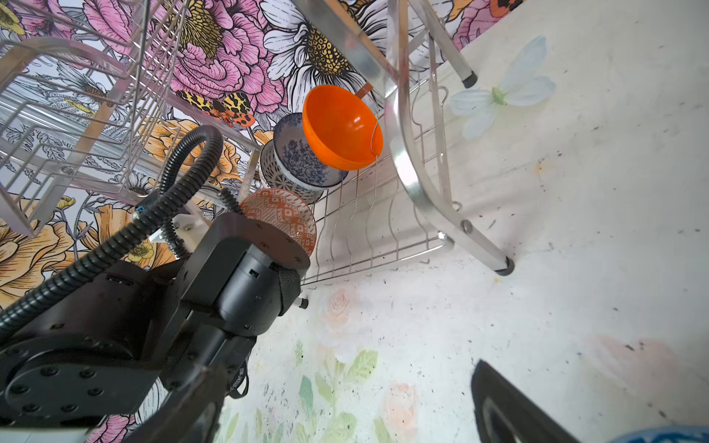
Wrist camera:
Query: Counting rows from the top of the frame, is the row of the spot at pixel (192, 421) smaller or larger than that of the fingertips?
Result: Larger.
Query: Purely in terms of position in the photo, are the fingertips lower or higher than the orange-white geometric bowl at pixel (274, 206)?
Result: Lower.
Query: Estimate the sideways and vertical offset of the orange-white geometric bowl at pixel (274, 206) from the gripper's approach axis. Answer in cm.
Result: 10.6 cm left / 4.6 cm down.
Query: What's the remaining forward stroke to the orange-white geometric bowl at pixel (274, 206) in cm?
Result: 29.0 cm.
